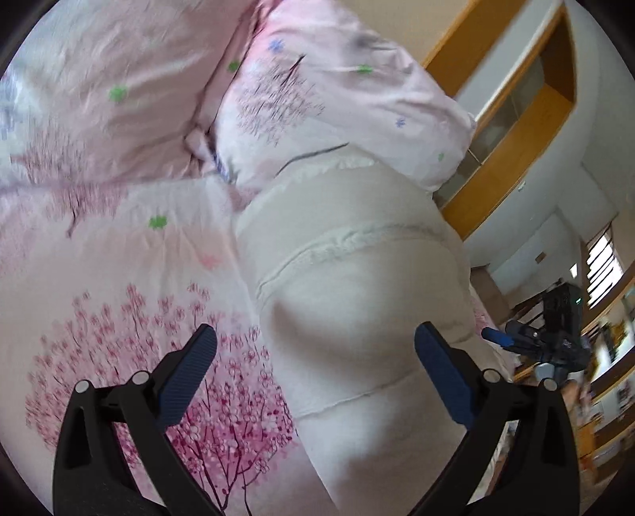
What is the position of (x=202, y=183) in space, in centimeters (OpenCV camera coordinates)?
(-15.8, -10.8, 30.7)

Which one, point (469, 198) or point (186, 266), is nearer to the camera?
point (186, 266)

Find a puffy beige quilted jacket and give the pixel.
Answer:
[357,286]

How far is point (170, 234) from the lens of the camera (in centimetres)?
23.2

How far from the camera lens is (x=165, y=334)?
16.8cm

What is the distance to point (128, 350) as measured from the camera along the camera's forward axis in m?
0.141

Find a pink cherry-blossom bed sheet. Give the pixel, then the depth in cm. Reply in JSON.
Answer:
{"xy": [118, 286], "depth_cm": 16.7}

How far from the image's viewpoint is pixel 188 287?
20.7 centimetres

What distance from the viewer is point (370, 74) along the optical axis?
0.273 m

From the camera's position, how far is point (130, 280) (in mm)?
177

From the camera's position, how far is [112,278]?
0.167 metres

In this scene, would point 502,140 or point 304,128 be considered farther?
point 502,140

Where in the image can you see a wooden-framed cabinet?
[516, 131]

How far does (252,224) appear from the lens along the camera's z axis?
21.0 centimetres

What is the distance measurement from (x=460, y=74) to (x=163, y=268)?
2.490ft

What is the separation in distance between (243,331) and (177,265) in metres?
0.092

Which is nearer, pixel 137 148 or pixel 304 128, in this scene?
pixel 137 148

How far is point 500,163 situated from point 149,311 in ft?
6.137

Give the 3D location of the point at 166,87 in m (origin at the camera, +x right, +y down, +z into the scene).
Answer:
(-0.177, -0.207, 0.197)

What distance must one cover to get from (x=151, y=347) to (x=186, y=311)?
4.7 centimetres
